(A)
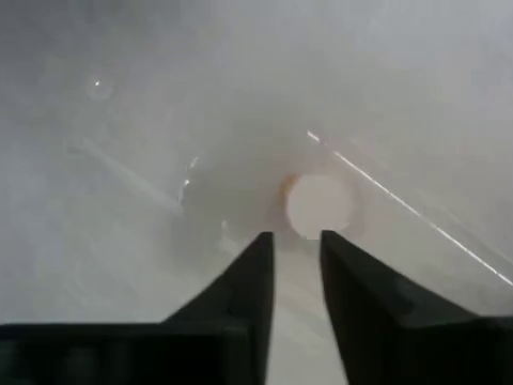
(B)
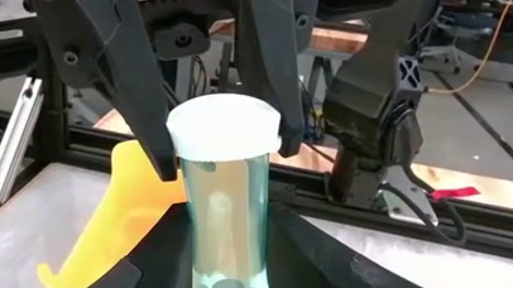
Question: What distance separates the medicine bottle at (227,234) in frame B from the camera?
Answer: It's about 9.2 cm away.

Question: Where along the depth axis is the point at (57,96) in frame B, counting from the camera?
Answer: The point at (57,96) in frame B sits about 43.6 cm away.

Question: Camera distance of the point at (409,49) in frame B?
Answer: Close to 39.7 cm.

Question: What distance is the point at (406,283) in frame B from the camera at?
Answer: It's about 6.9 cm away.

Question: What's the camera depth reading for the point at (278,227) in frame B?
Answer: It's 9.1 cm away.

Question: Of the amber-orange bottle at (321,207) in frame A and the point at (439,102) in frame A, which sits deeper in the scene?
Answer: It's the point at (439,102) in frame A.

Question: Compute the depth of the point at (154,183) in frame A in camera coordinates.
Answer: The depth is 20.0 cm.

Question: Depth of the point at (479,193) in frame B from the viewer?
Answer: Around 56.0 cm.

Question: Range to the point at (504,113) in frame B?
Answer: Roughly 351.8 cm.

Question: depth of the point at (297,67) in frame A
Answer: Depth: 19.1 cm.

